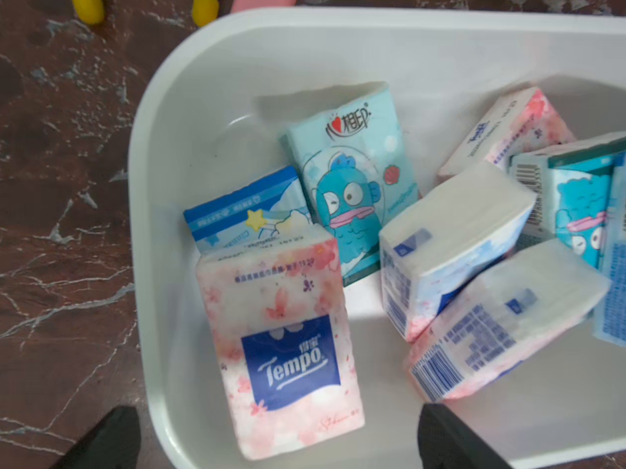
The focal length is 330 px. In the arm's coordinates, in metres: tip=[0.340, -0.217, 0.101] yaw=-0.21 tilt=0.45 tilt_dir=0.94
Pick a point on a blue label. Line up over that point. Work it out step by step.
Blue label: pixel (293, 362)
Where the gripper would land: (263, 370)
Gap right in the image ~ 0.011 m
Gap up in the image ~ 0.001 m
Image right, in the arm's axes = (cos(yaw), sin(yaw)) = (cos(-0.21), sin(-0.21)) = (0.978, -0.208)
Image up, in the arm's axes = (-sin(yaw), cos(yaw)) = (0.208, 0.978)
Move = gap right * image right + gap up * image up = 0.011 * (0.978, -0.208) + 0.001 * (0.208, 0.978) = (0.011, -0.001) m
New position = tip + move = (0.340, -0.217) + (0.011, -0.001) = (0.351, -0.218) m
Distance to move = sqrt(0.011**2 + (-0.001)**2) = 0.011 m
Lined up to begin with (within 0.02 m)? 0.011 < 0.02, so yes
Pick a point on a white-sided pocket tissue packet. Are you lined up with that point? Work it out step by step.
White-sided pocket tissue packet: pixel (534, 295)
Where the gripper would land: (263, 370)
Gap right in the image ~ 0.097 m
Gap up in the image ~ 0.026 m
Image right, in the arm's axes = (cos(yaw), sin(yaw)) = (cos(-0.21), sin(-0.21)) = (0.978, -0.208)
Image up, in the arm's axes = (-sin(yaw), cos(yaw)) = (0.208, 0.978)
Move = gap right * image right + gap up * image up = 0.097 * (0.978, -0.208) + 0.026 * (0.208, 0.978) = (0.100, 0.005) m
New position = tip + move = (0.340, -0.217) + (0.100, 0.005) = (0.440, -0.212) m
Distance to move = sqrt(0.100**2 + 0.005**2) = 0.100 m
Lined up (within 0.02 m)? 0.100 >= 0.02, so no
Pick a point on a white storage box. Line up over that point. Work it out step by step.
White storage box: pixel (620, 72)
Where the gripper would land: (263, 370)
Gap right in the image ~ 0.163 m
Gap up in the image ~ 0.112 m
Image right, in the arm's axes = (cos(yaw), sin(yaw)) = (cos(-0.21), sin(-0.21)) = (0.978, -0.208)
Image up, in the arm's axes = (-sin(yaw), cos(yaw)) = (0.208, 0.978)
Move = gap right * image right + gap up * image up = 0.163 * (0.978, -0.208) + 0.112 * (0.208, 0.978) = (0.183, 0.076) m
New position = tip + move = (0.340, -0.217) + (0.183, 0.076) = (0.523, -0.141) m
Distance to move = sqrt(0.183**2 + 0.076**2) = 0.198 m
Lined up to begin with (within 0.02 m)? 0.198 >= 0.02, so no
